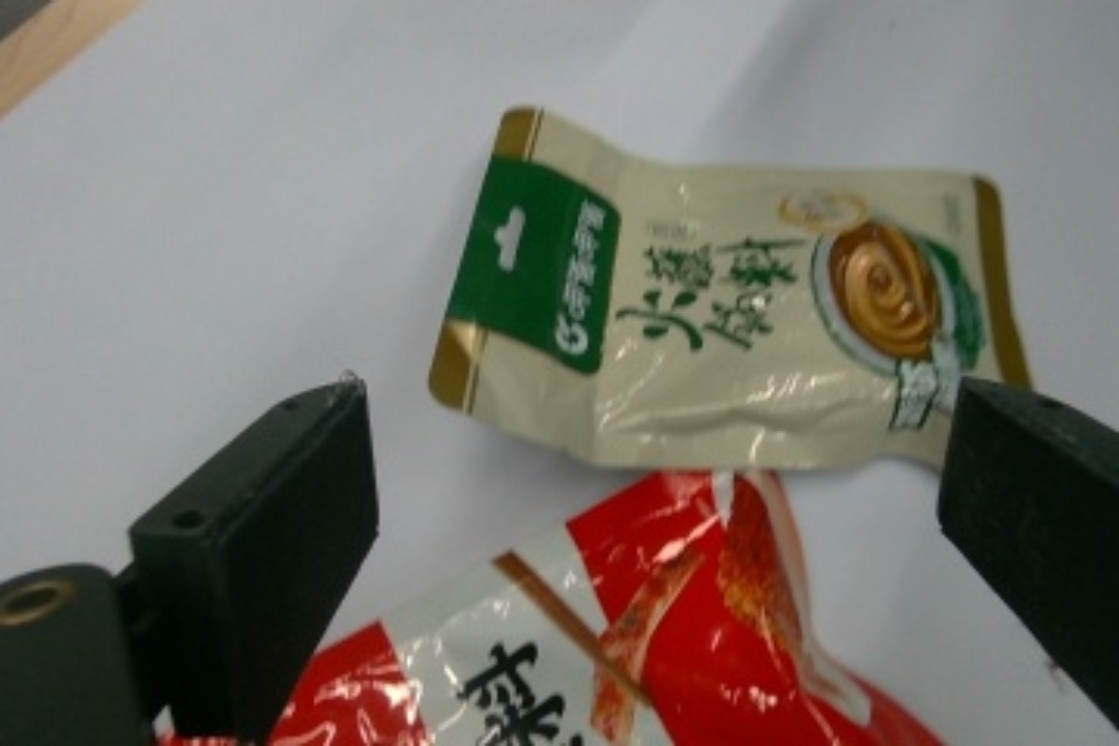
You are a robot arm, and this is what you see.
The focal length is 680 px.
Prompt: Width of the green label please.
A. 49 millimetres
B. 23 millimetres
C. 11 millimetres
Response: A. 49 millimetres

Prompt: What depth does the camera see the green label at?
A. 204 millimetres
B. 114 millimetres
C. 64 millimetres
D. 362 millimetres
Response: A. 204 millimetres

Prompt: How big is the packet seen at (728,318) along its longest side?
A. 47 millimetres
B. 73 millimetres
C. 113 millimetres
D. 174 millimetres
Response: D. 174 millimetres

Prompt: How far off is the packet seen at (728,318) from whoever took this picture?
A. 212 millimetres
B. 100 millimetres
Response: A. 212 millimetres

